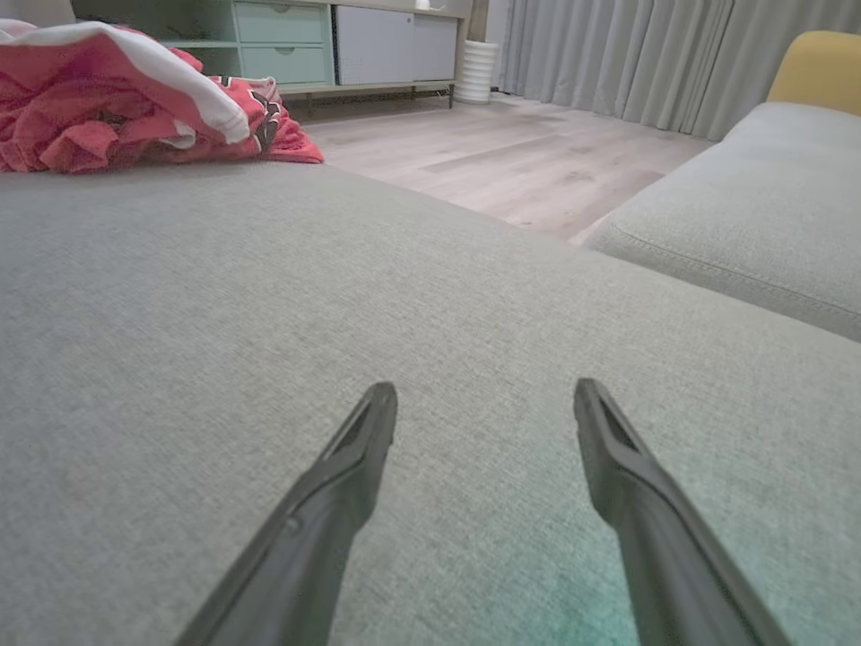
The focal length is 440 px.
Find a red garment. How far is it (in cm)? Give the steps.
Position in the image: (69, 97)
Endpoints: (128, 164), (131, 30)
Span in the image = sqrt((131 - 128)**2 + (164 - 30)**2) = 134 px
Real span ~ 9.2 cm
Distance from the camera = focal length * real span / span in the image = 440 * 9.2 / 134 = 30.2 cm
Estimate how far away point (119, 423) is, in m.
0.135
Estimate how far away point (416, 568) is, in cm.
10.7
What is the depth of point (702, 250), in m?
0.430
